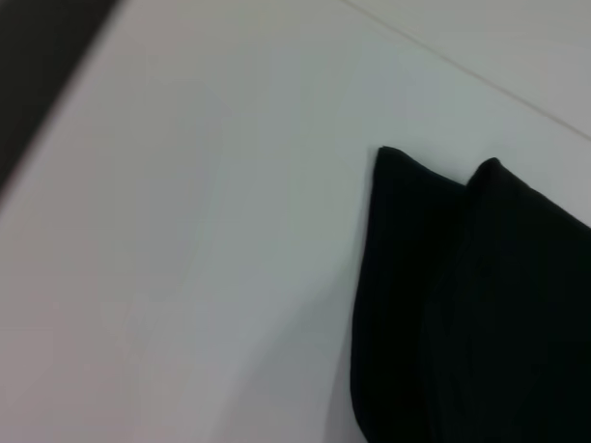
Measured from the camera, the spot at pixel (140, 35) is 11.4 inches away.
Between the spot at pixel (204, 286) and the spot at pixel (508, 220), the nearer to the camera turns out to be the spot at pixel (204, 286).
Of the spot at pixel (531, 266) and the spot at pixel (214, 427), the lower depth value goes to the spot at pixel (214, 427).
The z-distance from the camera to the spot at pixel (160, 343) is 9.1 inches.
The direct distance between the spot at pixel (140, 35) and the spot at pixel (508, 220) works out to 8.7 inches.
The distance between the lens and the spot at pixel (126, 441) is 8.6 inches.
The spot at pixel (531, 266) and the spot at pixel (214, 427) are 7.7 inches apart.
